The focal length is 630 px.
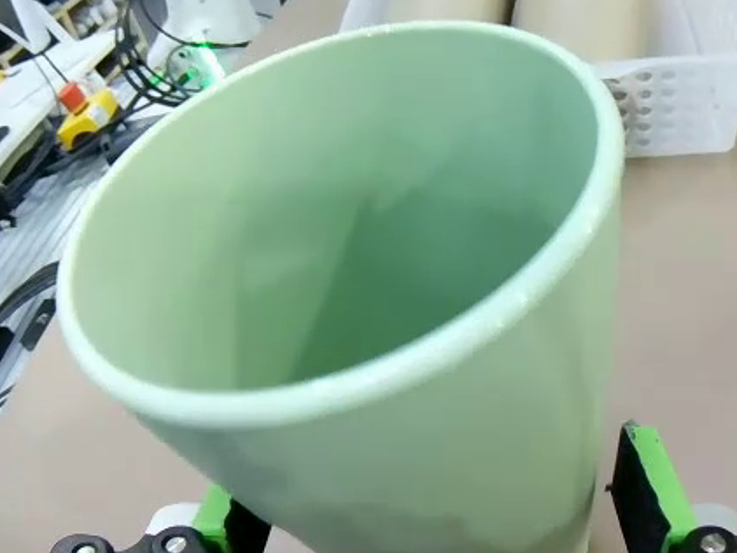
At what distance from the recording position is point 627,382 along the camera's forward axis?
0.224 m

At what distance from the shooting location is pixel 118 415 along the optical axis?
29.3 centimetres

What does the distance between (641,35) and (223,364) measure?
0.953 ft

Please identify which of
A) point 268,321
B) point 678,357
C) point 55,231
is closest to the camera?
point 268,321

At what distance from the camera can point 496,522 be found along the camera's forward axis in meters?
0.091

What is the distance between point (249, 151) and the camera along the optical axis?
0.376 ft

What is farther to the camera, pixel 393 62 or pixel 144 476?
pixel 144 476

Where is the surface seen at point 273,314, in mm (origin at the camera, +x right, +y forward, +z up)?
(-19, 129, -8)

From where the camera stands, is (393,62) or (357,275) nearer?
(393,62)

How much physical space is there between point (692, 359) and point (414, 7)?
0.753 feet

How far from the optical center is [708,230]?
10.24 inches

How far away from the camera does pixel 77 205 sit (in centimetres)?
78.2

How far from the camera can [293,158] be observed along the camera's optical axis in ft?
0.392

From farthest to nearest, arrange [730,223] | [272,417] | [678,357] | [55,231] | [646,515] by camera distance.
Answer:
[55,231] > [730,223] > [678,357] > [646,515] > [272,417]

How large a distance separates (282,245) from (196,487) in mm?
166

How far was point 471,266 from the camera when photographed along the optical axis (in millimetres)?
133

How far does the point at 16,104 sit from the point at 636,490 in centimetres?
121.4

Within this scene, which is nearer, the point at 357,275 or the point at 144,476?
the point at 357,275

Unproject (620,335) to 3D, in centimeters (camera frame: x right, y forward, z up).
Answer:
(10.0, 23.9, -2.4)

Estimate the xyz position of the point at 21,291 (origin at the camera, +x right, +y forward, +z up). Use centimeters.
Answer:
(-38.4, 63.0, -1.9)

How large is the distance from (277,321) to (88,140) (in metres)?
0.833

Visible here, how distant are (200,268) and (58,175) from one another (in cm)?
89.7

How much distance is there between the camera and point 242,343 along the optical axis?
122 mm
